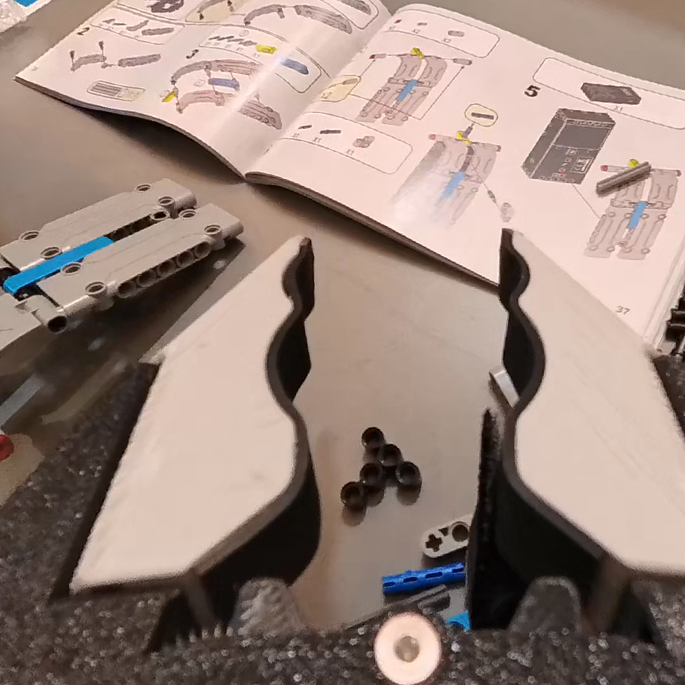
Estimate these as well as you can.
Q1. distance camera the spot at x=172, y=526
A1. Roughly 7.2 centimeters

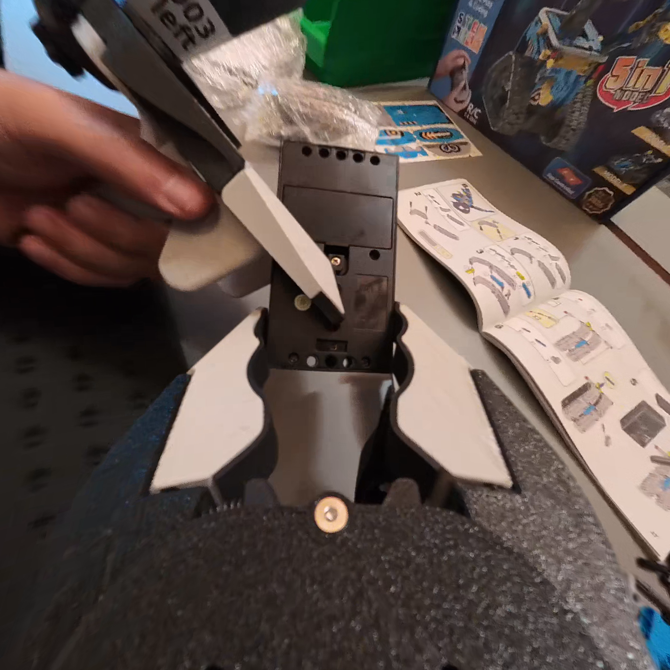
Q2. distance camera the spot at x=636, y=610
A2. Roughly 17.2 centimeters

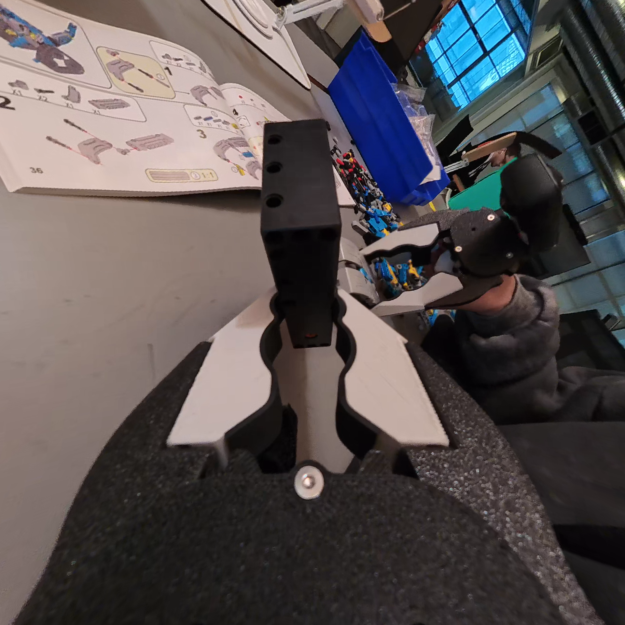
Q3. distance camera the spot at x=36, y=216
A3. Roughly 12.0 centimeters

